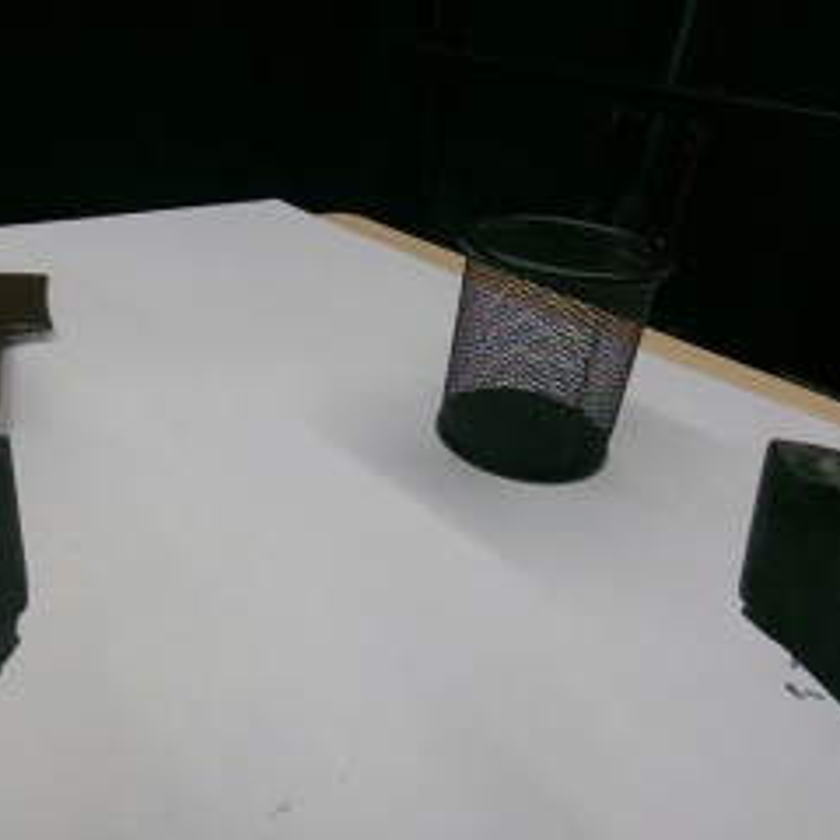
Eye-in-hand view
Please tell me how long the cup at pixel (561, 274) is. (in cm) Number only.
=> 12.3
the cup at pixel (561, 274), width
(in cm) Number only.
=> 7.6
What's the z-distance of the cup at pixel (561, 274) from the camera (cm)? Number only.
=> 29.8
